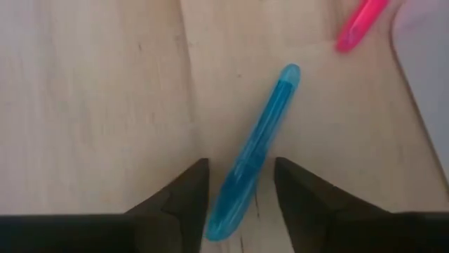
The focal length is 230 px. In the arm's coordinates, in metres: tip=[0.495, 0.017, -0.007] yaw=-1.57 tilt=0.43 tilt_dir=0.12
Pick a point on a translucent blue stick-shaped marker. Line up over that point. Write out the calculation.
Translucent blue stick-shaped marker: pixel (256, 149)
Where the gripper would land: (244, 166)
Error right in the picture ≈ 0.005 m
Error up in the picture ≈ 0.008 m
Picture right, in the arm's axes = (cos(yaw), sin(yaw)) = (cos(-1.57), sin(-1.57)) = (0.001, -1.000)
Picture up, in the arm's axes = (-sin(yaw), cos(yaw)) = (1.000, 0.001)
Move = error right · picture right + error up · picture up = 0.005 · (0.001, -1.000) + 0.008 · (1.000, 0.001) = (0.008, -0.005) m
Target = tip + move = (0.495, 0.017) + (0.008, -0.005) = (0.503, 0.012) m
Length of the move = √(0.008² + (-0.005)²) = 0.009 m
Lined up already (within 0.02 m)? 0.009 < 0.02, so yes
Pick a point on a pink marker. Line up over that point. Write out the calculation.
Pink marker: pixel (359, 26)
Where the gripper would land: (244, 166)
Error right in the picture ≈ 0.055 m
Error up in the picture ≈ 0.066 m
Picture right, in the arm's axes = (cos(yaw), sin(yaw)) = (cos(-1.57), sin(-1.57)) = (0.001, -1.000)
Picture up, in the arm's axes = (-sin(yaw), cos(yaw)) = (1.000, 0.001)
Move = error right · picture right + error up · picture up = 0.055 · (0.001, -1.000) + 0.066 · (1.000, 0.001) = (0.066, -0.055) m
Target = tip + move = (0.495, 0.017) + (0.066, -0.055) = (0.561, -0.038) m
Length of the move = √(0.066² + (-0.055)²) = 0.086 m
Lined up already (within 0.02 m)? 0.086 ≥ 0.02, so no
